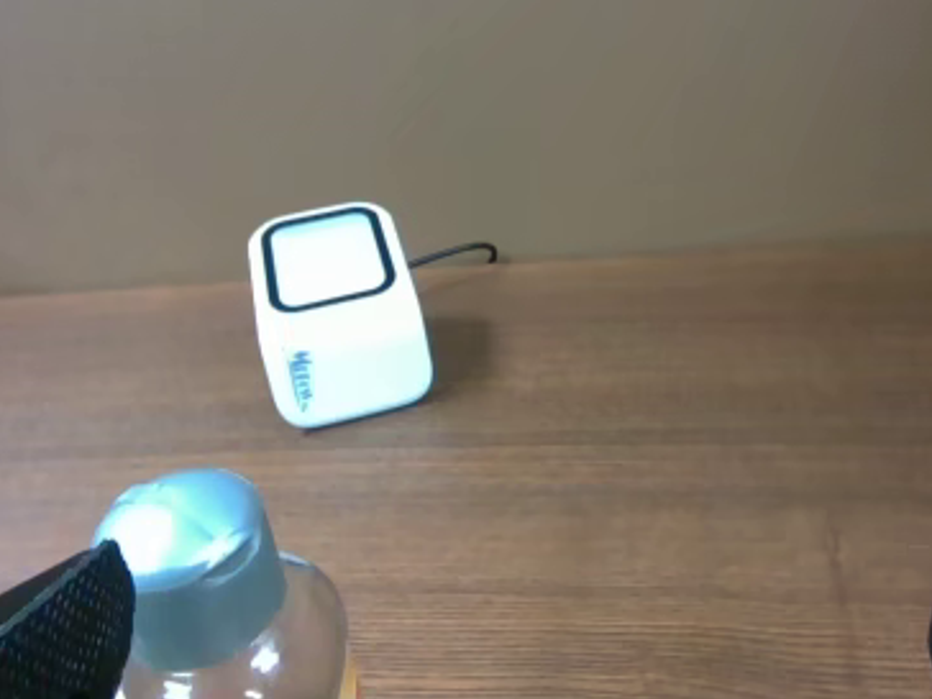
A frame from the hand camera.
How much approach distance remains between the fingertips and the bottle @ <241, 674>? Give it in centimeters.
That'd be 4 centimeters.
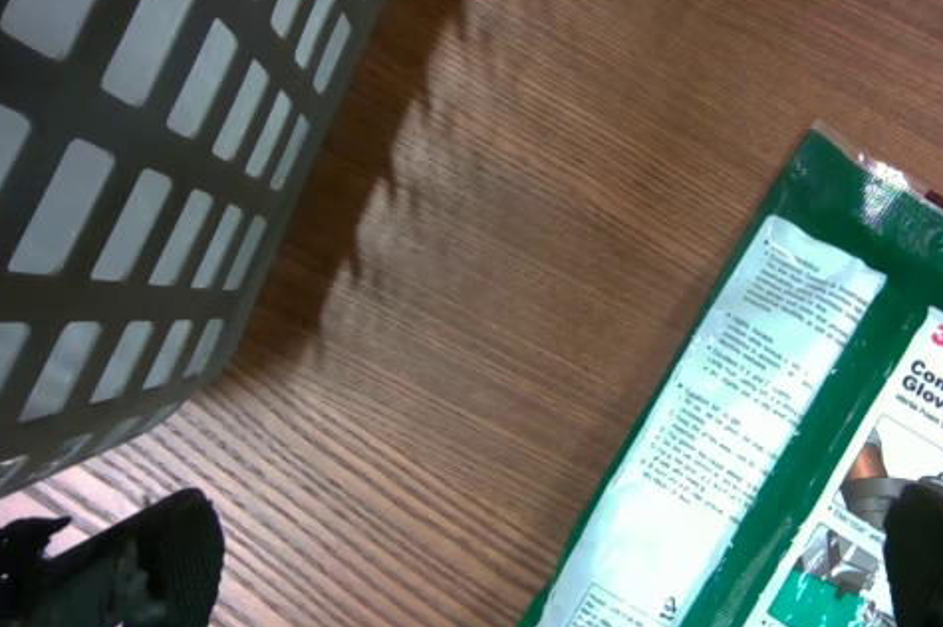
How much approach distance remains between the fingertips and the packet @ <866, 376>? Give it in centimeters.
That'd be 14 centimeters.
